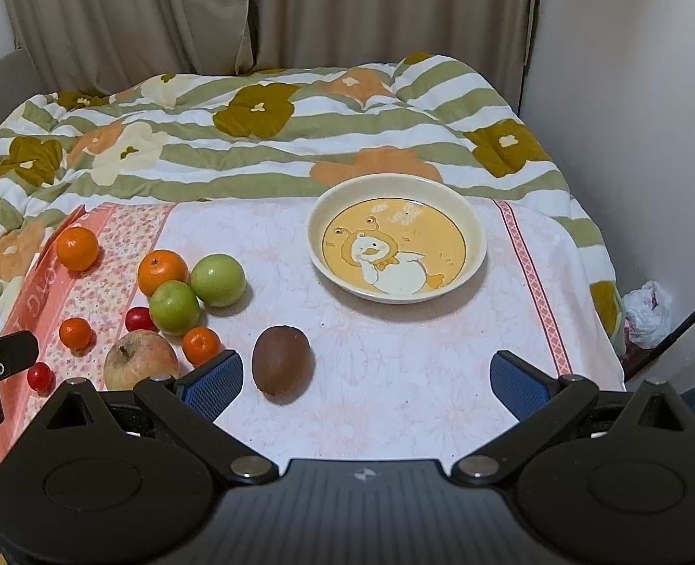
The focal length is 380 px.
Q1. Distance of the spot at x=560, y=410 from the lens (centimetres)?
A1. 7.1 cm

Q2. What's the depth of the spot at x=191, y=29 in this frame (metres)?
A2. 1.109 m

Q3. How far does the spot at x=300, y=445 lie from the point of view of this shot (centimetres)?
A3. 30.4 cm

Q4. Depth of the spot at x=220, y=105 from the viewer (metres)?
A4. 1.096 m

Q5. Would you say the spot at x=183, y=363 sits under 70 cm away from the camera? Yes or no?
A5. yes

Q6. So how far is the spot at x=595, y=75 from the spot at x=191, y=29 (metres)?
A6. 1.362 m

